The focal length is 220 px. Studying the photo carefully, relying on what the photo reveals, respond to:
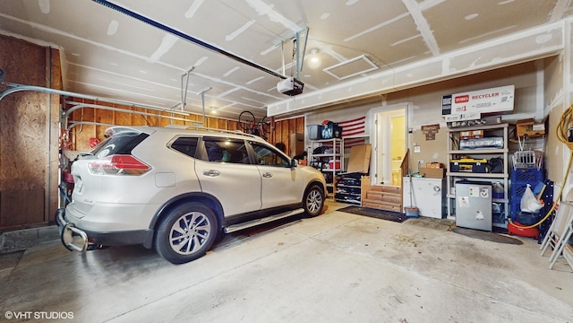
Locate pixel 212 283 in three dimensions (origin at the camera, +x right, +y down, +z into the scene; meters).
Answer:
(-0.67, 1.11, 1.96)

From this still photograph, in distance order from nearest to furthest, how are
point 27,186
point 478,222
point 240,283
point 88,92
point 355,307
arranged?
point 355,307
point 240,283
point 27,186
point 478,222
point 88,92

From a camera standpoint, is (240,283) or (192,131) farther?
(192,131)

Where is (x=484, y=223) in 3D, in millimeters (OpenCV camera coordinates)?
(3185, 999, 3459)

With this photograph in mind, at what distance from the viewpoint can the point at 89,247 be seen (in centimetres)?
206

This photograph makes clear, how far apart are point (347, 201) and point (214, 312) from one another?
4.54 metres

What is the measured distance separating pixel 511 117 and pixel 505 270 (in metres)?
3.00

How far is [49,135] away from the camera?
10.2ft

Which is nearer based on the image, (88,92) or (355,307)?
(355,307)

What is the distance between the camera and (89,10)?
2430 mm

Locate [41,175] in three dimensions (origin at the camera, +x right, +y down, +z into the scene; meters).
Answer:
(-3.47, 0.20, 3.05)

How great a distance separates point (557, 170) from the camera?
2.81 meters

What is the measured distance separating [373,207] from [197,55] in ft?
15.5

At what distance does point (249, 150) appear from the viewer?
10.3ft

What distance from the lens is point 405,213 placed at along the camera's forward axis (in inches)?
176

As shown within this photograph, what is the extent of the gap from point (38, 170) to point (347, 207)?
5475 millimetres

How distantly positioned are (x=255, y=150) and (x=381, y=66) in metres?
2.79

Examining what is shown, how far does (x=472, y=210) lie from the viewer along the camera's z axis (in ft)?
11.7

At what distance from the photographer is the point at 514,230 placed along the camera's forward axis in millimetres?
3193

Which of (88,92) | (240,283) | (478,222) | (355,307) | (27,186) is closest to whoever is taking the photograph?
(355,307)

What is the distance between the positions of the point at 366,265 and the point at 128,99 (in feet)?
22.6

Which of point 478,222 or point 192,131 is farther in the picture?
point 478,222

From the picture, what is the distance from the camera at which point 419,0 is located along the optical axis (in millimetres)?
2270
